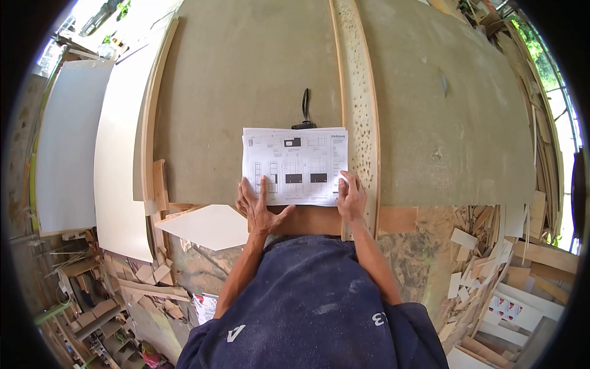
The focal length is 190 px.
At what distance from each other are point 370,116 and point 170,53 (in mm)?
873

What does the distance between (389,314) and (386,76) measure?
0.700 metres

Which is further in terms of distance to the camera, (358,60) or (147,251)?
(147,251)

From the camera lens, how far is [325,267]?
0.404m

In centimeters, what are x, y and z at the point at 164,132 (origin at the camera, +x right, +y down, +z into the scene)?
(-49.8, -23.7, 56.2)

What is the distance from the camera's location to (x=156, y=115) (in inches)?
21.64

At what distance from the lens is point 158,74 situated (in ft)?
1.617

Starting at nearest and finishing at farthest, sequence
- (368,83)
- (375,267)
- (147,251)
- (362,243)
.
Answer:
(375,267)
(362,243)
(368,83)
(147,251)

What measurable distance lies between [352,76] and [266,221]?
0.536 metres

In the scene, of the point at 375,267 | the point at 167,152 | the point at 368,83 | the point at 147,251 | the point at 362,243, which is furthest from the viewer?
the point at 147,251

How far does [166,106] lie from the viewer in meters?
0.551

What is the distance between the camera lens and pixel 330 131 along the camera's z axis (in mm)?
501

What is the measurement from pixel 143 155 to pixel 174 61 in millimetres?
420

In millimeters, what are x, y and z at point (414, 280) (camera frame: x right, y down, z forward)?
(1040, 755, 1314)

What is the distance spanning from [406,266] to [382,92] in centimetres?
140.1

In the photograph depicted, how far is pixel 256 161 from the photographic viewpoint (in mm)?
541

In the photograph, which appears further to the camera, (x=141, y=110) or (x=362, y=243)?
(x=141, y=110)

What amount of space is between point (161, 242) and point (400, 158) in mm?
1783

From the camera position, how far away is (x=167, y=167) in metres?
0.574

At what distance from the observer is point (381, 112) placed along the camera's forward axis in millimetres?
536

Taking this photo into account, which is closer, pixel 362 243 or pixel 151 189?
pixel 362 243

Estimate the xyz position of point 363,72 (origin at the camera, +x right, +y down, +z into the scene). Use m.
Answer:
(0.224, -0.411, 0.514)

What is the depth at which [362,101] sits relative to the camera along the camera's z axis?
52.3cm
